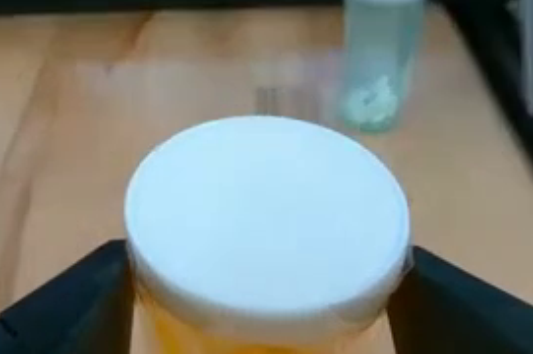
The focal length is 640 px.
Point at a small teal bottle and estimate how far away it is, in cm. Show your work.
Location: (380, 38)
Opposite edges: (344, 28), (415, 43)
Size in pixels = √((415 − 344)² + (43 − 28)²) = 73 px
Real size ≈ 2.5 cm
Depth = focal length × real size ÷ size in pixels = 640 × 2.5 ÷ 73 = 21.9 cm
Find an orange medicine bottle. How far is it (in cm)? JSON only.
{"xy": [258, 321], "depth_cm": 8.9}
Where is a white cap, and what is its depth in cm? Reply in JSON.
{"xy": [266, 223], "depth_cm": 9.8}
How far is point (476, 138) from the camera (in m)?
0.238
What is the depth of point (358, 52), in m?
0.224
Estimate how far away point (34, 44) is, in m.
0.297
